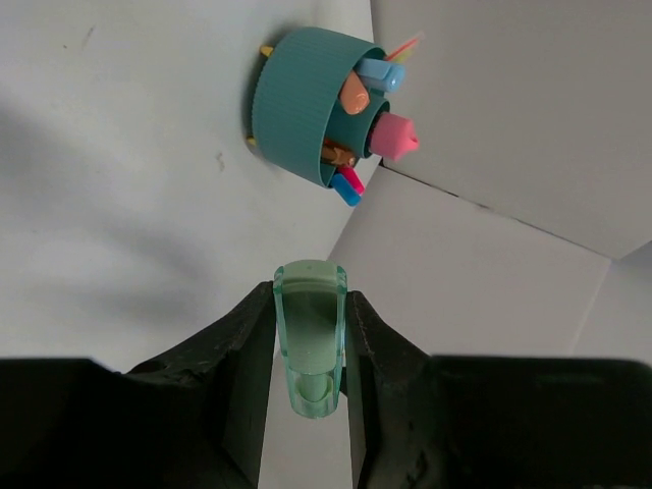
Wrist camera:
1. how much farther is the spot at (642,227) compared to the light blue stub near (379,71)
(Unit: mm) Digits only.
369
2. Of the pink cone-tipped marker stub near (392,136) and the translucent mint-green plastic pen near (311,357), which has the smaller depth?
translucent mint-green plastic pen
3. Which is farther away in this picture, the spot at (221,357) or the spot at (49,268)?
spot at (49,268)
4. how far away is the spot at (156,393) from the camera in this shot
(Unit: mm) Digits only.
44
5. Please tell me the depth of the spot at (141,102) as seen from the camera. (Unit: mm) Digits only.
282
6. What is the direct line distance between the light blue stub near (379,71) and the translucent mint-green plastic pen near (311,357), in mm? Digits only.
263
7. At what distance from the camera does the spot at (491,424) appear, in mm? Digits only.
30
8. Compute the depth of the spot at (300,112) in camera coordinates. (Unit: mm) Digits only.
354
